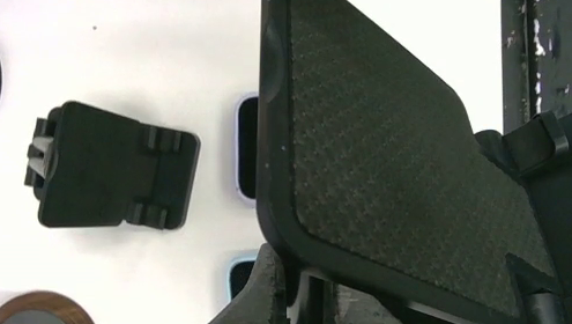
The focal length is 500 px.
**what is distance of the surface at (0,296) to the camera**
Estimated at 37.7 cm.

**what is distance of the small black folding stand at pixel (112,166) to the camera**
Estimated at 30.7 cm.

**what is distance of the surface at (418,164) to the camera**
Estimated at 10.4 cm.

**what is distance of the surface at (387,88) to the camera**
Estimated at 10.9 cm.

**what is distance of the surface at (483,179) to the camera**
Estimated at 12.2 cm.

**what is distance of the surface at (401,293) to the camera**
Estimated at 8.3 cm.

